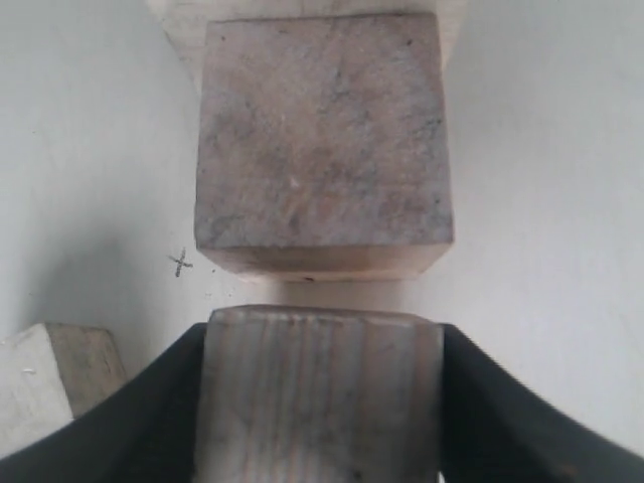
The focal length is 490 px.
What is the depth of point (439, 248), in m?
0.115
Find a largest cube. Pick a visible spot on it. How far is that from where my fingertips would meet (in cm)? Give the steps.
Where the fingertips would meet: pixel (318, 354), depth ≈ 12.0 cm
Largest cube: pixel (323, 176), depth ≈ 11.7 cm
Forward = object depth − fingertip depth = 11.7 − 12.0 = -0.3 cm
Right of the fingertips ≈ 0.1 cm
Down from the fingertips ≈ -4.3 cm
Straight-line distance = √(forward² + right² + down²) = √((-0.3)² + 0.1² + (-4.3)²) = 4.3 cm
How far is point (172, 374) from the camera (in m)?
0.090
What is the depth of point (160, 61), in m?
0.198
